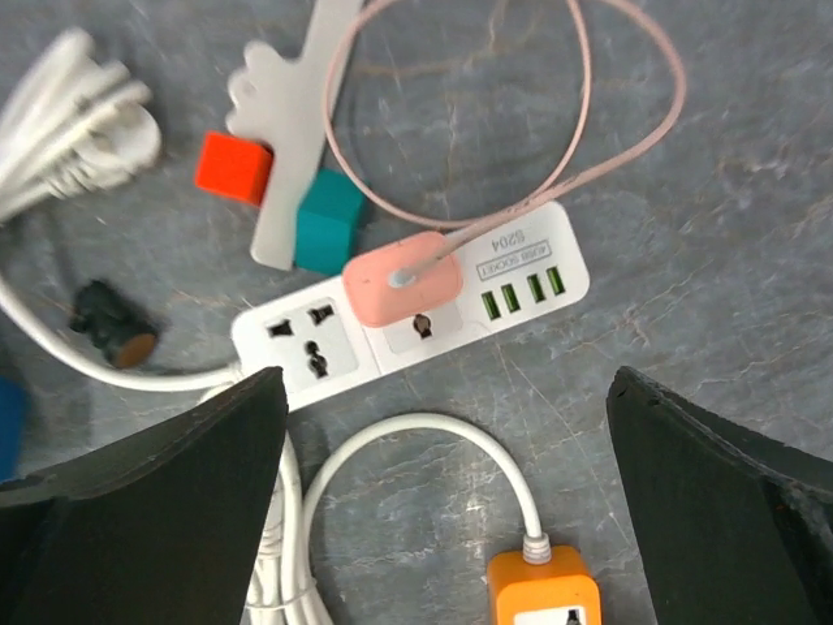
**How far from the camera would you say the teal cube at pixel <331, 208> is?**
25.6 cm

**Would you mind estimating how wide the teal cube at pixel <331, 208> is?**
2.7 cm

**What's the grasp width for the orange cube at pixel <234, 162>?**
2.9 cm

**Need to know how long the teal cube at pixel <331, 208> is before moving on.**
4.8 cm

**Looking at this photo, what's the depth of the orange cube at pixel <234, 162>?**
24.9 cm

